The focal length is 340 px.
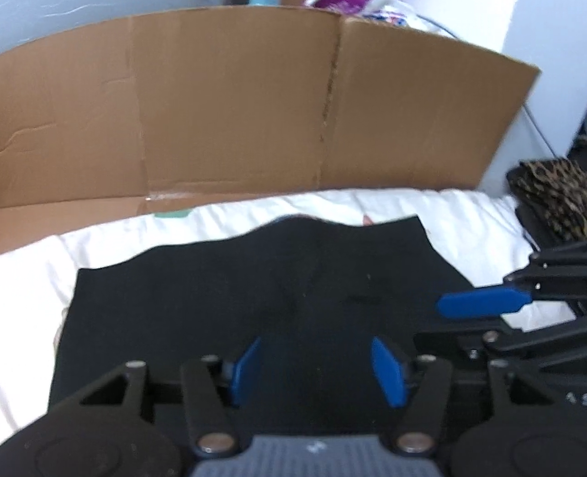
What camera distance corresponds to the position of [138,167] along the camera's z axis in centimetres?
34.5

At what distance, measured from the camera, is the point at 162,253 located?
0.242m

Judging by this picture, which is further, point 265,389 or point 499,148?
point 499,148

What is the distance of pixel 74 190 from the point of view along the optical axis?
348mm

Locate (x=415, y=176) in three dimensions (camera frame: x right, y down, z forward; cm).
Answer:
(14.5, -7.5, 37.8)

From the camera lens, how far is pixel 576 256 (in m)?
0.140

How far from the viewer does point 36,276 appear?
237mm

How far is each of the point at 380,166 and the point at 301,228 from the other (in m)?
0.153

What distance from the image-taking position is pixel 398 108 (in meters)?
0.309

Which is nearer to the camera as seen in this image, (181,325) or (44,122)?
(181,325)

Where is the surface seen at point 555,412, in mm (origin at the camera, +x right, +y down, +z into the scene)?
(57, 38, 49)

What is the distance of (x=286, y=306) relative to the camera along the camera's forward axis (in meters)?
0.224

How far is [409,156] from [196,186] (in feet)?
0.800

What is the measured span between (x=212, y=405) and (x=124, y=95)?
1.072 ft

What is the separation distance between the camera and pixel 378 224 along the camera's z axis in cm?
29.6

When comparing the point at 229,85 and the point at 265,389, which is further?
the point at 229,85

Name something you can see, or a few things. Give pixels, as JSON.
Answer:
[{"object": "white quilt", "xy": [13, 307]}]

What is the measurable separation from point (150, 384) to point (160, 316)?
0.447 ft
